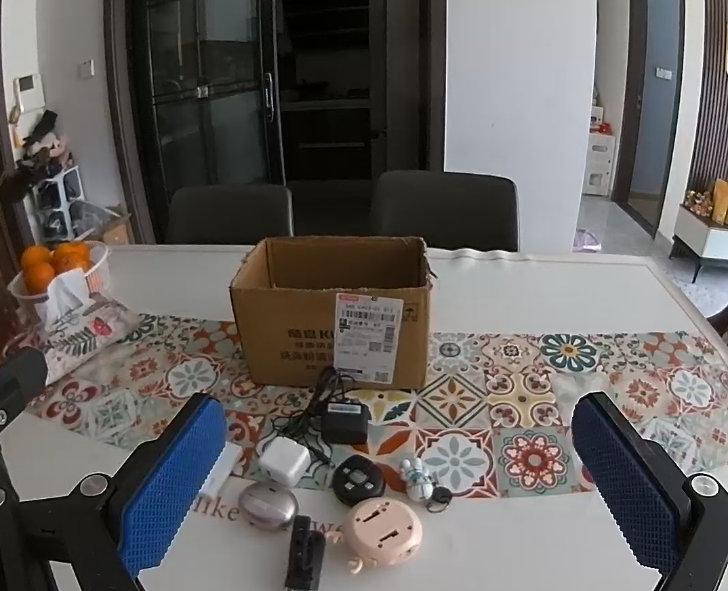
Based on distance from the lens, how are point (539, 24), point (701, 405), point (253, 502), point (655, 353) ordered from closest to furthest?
point (253, 502) < point (701, 405) < point (655, 353) < point (539, 24)

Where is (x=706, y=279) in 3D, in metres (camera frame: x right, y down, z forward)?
(2.192, -0.074, 2.024)

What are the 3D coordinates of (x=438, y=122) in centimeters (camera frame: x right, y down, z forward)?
(28.4, -67.1, 150.8)

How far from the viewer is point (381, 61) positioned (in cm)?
162.1

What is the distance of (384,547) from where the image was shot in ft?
1.039

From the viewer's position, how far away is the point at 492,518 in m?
0.364

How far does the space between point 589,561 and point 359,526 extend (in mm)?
227

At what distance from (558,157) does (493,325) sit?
1206mm

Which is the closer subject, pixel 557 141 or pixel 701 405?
pixel 701 405

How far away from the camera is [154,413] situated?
1.659 feet

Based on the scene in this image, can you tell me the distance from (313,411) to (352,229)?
94.77 inches

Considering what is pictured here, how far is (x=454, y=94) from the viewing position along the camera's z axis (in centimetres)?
143.5

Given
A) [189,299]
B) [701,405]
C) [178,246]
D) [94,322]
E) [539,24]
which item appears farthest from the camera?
[539,24]

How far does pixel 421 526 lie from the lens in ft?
1.204

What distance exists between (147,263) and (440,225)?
72.7cm

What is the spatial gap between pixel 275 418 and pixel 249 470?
0.276 ft

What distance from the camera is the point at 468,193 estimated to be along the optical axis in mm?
1002

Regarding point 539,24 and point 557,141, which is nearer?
point 539,24

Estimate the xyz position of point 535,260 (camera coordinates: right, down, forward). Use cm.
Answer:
(35.9, -7.1, 82.6)

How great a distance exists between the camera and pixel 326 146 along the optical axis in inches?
136.98

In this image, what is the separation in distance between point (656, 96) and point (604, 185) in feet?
3.383

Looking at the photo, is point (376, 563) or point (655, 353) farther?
point (655, 353)

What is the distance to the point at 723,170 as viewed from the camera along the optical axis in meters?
1.951
